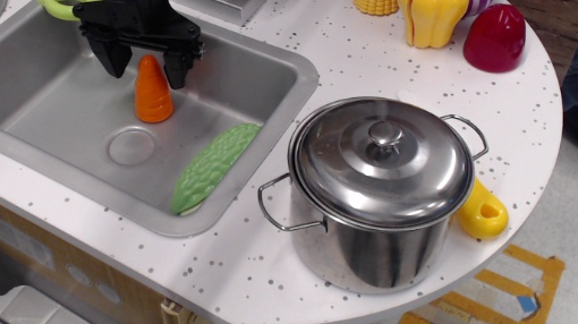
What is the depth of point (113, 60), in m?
0.556
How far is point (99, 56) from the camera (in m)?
0.549
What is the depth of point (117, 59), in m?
0.562
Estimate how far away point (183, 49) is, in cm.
51.7
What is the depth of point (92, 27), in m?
0.535
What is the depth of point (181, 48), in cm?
51.5
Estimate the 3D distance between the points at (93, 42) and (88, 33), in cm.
0.8
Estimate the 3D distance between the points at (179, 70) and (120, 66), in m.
0.068
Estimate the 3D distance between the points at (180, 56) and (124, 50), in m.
0.075
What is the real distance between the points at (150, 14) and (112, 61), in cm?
6.8
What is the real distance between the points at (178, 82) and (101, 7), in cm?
8.2
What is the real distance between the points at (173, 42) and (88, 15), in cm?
6.9
